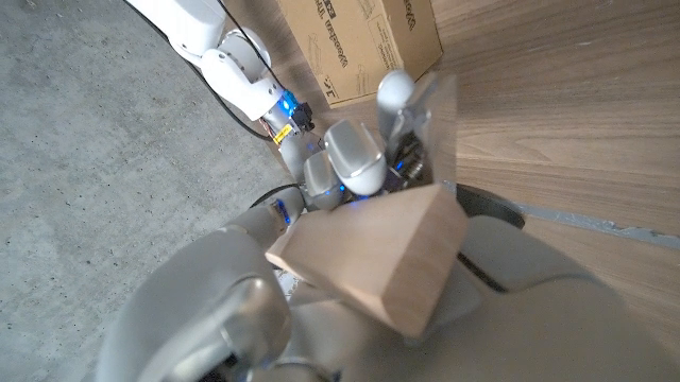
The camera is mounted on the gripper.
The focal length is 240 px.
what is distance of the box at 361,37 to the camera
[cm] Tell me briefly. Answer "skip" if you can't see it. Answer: About 24.0 centimeters from the camera.
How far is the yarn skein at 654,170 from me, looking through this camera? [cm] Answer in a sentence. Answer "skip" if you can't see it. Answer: skip
